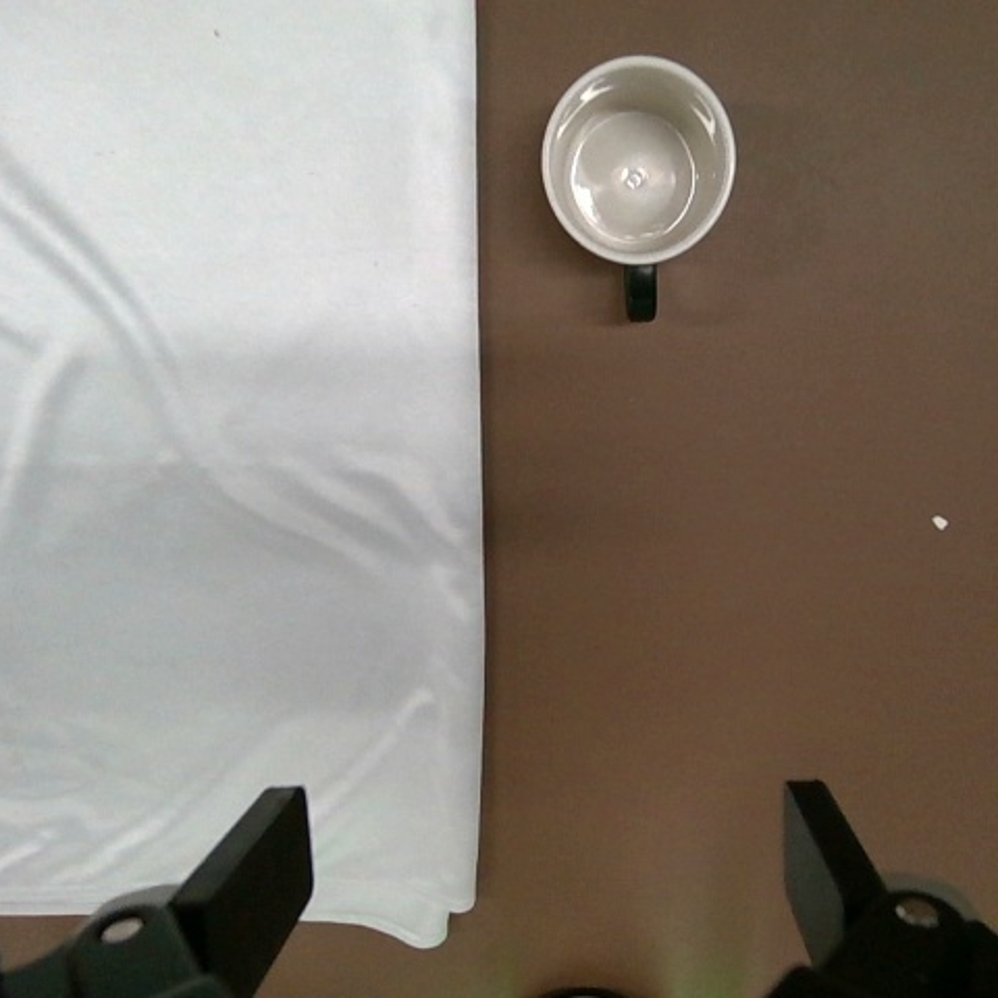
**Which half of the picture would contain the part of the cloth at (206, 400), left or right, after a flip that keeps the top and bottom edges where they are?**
Right

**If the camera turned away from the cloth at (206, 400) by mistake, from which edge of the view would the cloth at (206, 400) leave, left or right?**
Left

